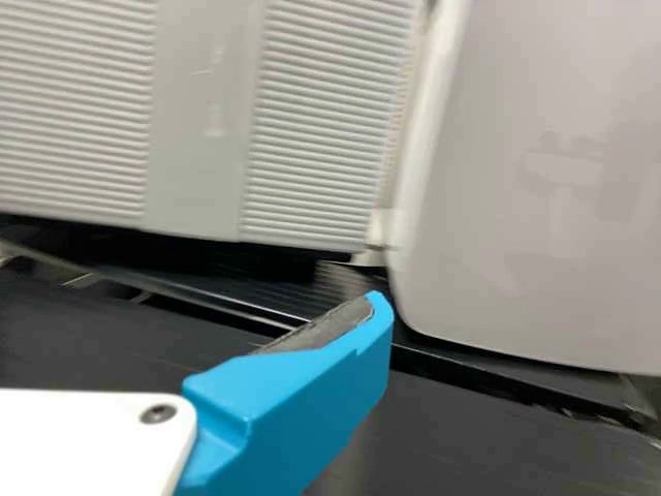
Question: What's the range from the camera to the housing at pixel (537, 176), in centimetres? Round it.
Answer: From where the picture was taken, the housing at pixel (537, 176) is about 27 cm away.

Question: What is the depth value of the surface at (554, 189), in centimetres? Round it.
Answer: The distance between the camera and the surface at (554, 189) comes out to 27 cm.

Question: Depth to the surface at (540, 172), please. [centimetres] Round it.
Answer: The depth at the surface at (540, 172) is 27 cm.

